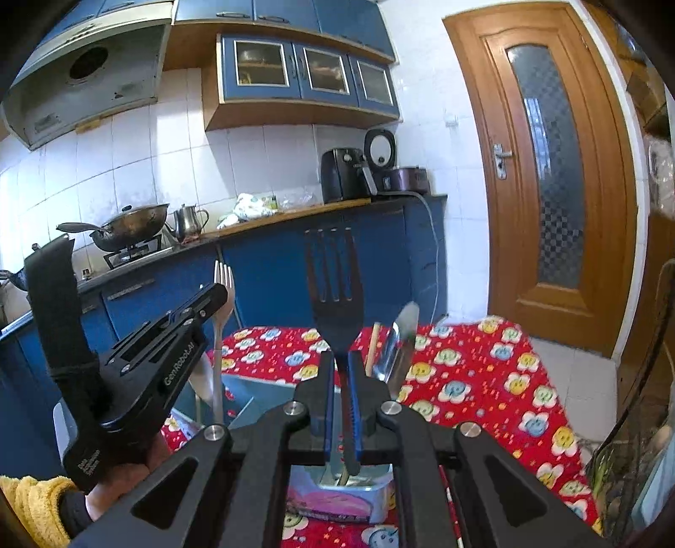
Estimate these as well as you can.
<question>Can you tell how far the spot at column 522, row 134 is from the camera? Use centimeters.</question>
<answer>83.1 centimeters</answer>
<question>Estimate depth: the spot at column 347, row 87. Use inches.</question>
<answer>40.7 inches</answer>
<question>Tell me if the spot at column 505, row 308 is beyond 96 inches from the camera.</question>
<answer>nope</answer>
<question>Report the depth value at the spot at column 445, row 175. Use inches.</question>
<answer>50.6 inches</answer>
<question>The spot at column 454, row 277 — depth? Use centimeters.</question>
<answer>148.4 centimeters</answer>
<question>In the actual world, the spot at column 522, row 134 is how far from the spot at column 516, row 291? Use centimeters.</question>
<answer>82.9 centimeters</answer>
